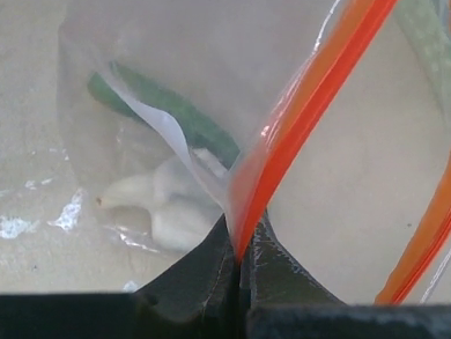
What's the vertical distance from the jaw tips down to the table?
19 centimeters.
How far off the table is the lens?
34 centimeters.
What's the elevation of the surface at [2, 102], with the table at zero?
0 centimeters.
